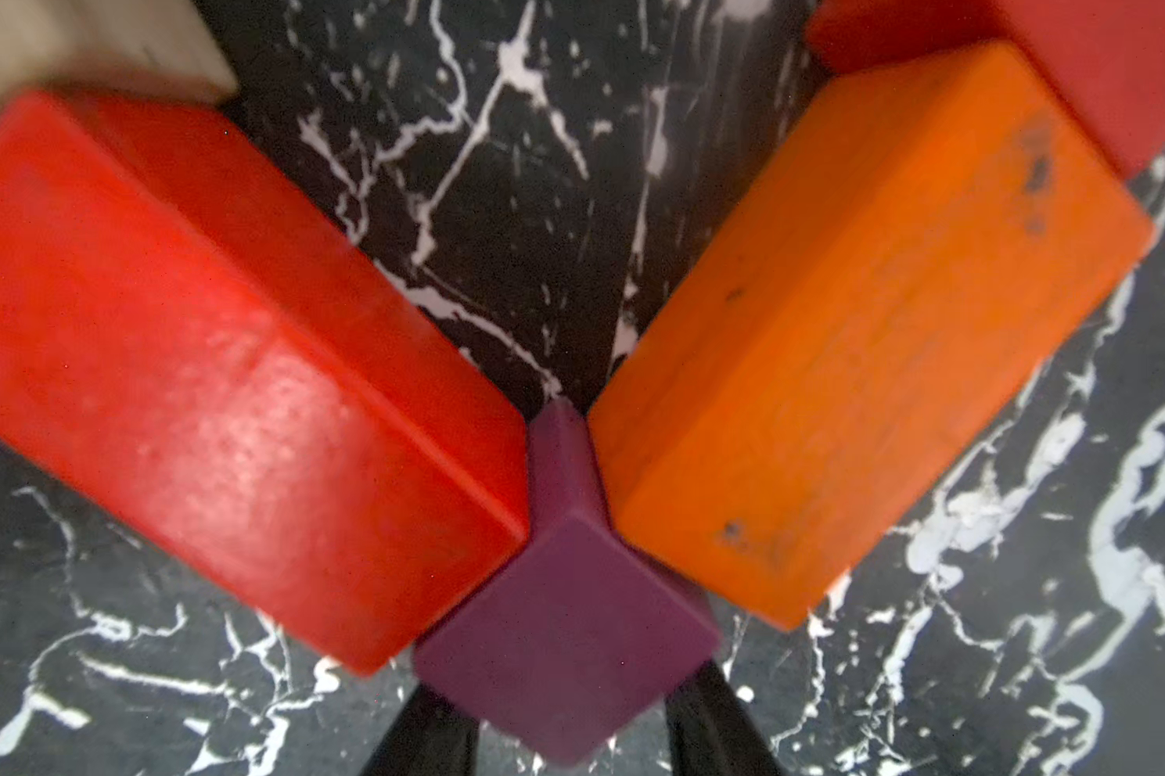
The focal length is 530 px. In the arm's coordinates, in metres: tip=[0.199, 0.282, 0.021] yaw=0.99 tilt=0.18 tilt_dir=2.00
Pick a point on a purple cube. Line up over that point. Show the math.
Purple cube: at (569, 635)
Where the gripper would land: (601, 616)
Offset right in the picture ≈ -0.009 m
Offset up in the picture ≈ 0.028 m (as if seen from straight overhead; perspective puts the point's pixel below the landing spot)
Picture right, in the arm's axes = (cos(yaw), sin(yaw)) = (cos(0.99), sin(0.99)) = (0.549, 0.836)
Picture up, in the arm's axes = (-sin(yaw), cos(yaw)) = (-0.836, 0.549)
Move = offset right × picture right + offset up × picture up = -0.009 × (0.549, 0.836) + 0.028 × (-0.836, 0.549) = (-0.028, 0.008) m
Target = tip + move = (0.199, 0.282) + (-0.028, 0.008) = (0.171, 0.290) m
Length of the move = √((-0.028)² + 0.008²) = 0.029 m
Already lined up (within 0.02 m)? 0.029 ≥ 0.02, so no
